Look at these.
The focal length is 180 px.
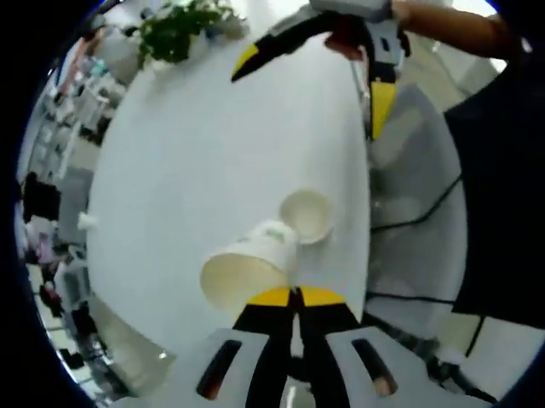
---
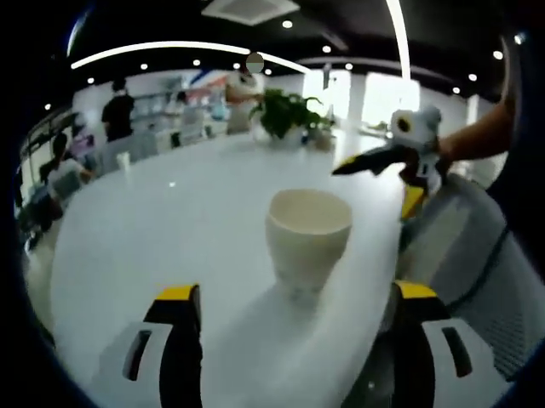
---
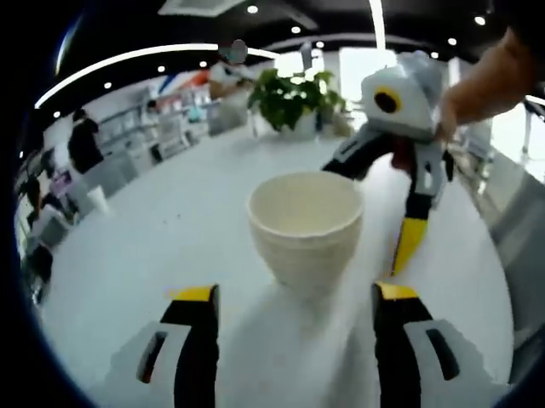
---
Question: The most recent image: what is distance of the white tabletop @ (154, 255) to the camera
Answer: 0.231m

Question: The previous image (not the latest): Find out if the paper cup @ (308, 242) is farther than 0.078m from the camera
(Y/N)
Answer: Y

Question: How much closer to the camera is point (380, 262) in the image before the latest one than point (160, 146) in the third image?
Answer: 1.760m

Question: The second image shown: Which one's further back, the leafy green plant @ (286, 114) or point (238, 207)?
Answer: The leafy green plant @ (286, 114)

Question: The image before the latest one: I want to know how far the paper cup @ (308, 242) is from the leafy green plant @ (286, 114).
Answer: 0.756m

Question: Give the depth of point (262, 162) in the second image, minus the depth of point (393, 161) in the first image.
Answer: 0.345m

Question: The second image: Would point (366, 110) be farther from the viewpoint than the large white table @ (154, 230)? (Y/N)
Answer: Y

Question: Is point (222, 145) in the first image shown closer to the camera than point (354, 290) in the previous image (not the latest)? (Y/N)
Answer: N

